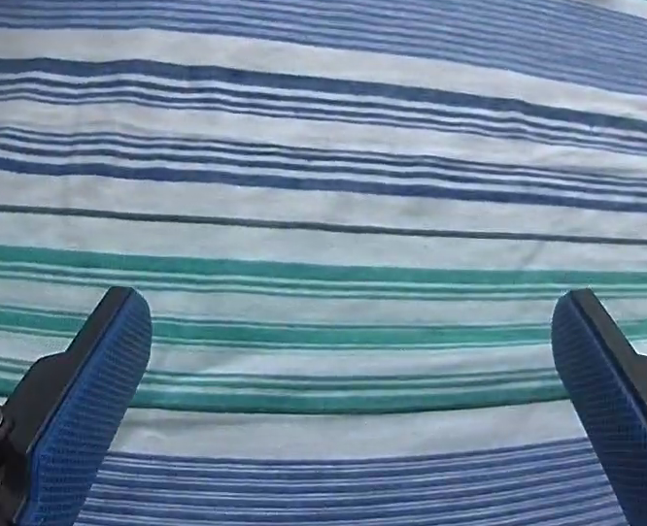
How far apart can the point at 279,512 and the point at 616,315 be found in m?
0.143

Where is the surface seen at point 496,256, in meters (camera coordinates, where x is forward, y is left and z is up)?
(0.212, -0.063, 0.001)

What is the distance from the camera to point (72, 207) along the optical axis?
18.8 cm

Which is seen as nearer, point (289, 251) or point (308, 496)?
point (308, 496)

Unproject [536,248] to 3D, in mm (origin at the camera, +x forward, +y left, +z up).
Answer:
(216, -80, 3)

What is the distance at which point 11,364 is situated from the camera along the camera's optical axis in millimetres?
171

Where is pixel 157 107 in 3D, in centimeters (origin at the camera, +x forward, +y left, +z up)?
(20.4, 6.0, 5.4)

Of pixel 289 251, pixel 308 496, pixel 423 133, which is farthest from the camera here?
pixel 423 133

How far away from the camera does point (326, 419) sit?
0.186 m

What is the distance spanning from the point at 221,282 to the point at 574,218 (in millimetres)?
137

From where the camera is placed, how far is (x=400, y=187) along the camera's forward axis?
0.699 ft

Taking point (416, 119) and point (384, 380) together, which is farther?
point (416, 119)

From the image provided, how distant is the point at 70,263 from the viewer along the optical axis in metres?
0.184

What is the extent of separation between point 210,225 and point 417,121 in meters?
0.088

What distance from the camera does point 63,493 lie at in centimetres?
8.1

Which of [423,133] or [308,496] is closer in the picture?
[308,496]

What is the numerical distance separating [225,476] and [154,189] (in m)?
0.096

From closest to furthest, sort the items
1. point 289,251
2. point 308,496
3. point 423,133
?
point 308,496, point 289,251, point 423,133

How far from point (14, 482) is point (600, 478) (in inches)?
7.65

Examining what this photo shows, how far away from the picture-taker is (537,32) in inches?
9.77

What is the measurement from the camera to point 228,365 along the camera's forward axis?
186 millimetres

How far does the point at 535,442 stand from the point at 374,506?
2.37 inches

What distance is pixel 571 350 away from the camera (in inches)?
4.45
